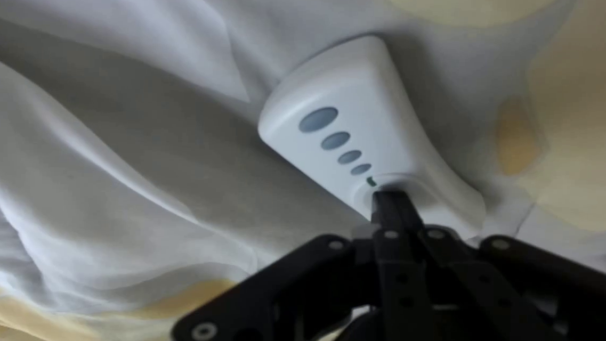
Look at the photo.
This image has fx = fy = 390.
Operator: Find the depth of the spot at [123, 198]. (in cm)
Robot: From the viewpoint of this photo, the spot at [123, 198] is 16.2 centimetres away.
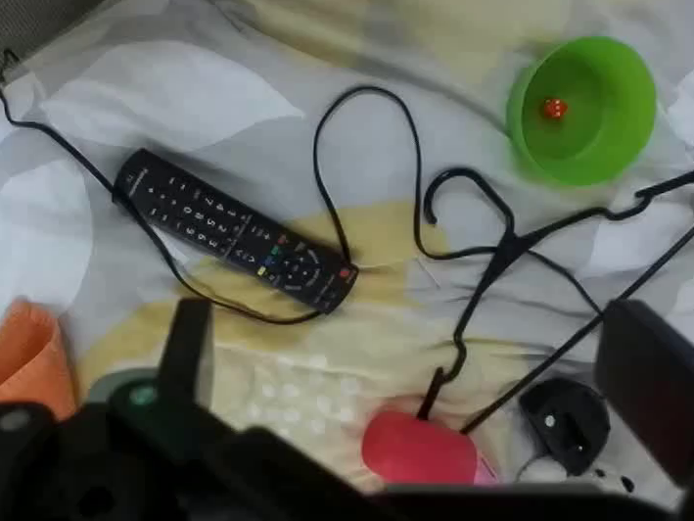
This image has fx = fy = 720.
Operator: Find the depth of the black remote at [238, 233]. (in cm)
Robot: From the viewpoint of this photo, the black remote at [238, 233] is 56.9 centimetres away.
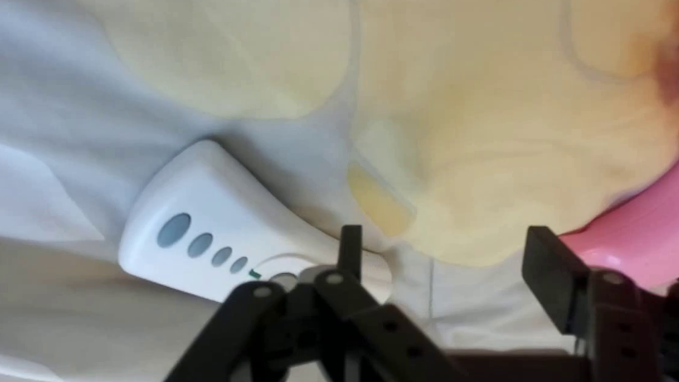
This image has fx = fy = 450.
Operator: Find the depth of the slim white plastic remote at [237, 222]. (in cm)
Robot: From the viewpoint of this photo, the slim white plastic remote at [237, 222] is 17.9 centimetres away.
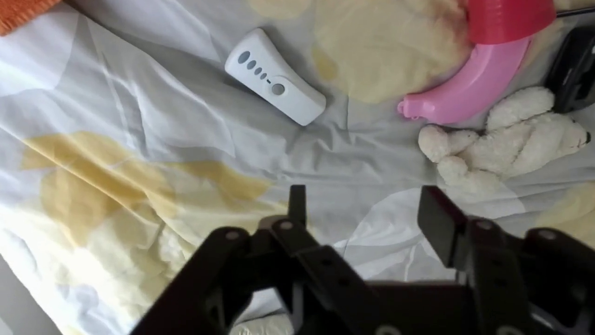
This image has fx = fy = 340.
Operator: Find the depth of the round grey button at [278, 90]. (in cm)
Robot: From the viewpoint of this photo, the round grey button at [278, 90] is 40.1 centimetres away.
